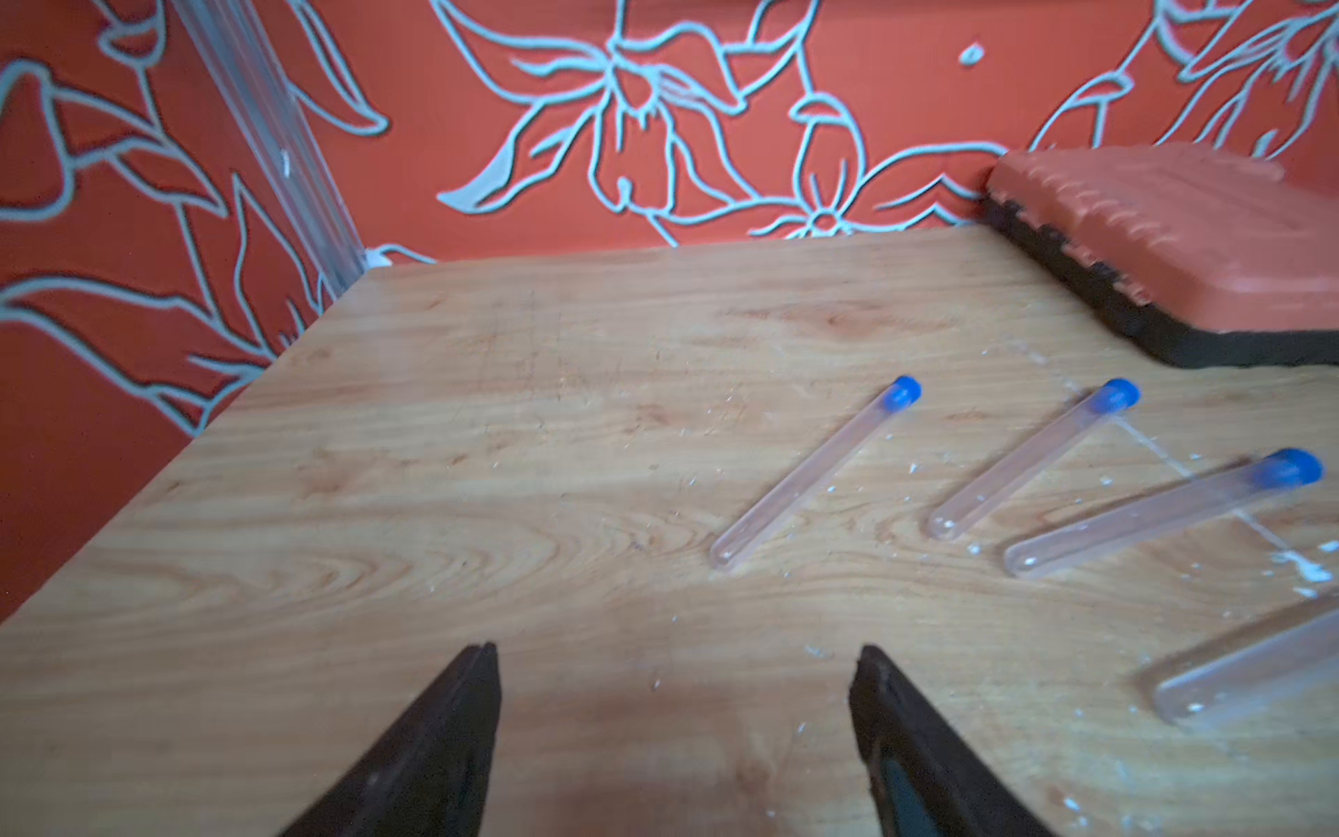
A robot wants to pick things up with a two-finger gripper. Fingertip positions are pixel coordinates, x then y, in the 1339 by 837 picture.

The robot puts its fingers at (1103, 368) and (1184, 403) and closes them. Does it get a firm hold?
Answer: No

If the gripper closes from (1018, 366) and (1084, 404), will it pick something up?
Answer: No

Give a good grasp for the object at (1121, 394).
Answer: [[1071, 388], [1155, 421]]

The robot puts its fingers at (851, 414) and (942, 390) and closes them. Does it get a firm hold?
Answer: Yes

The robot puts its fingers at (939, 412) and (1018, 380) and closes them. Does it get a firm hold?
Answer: No

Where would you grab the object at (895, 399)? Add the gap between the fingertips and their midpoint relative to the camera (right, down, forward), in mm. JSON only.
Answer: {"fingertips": [[879, 385], [919, 422]], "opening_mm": 35, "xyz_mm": [129, -1, 276]}

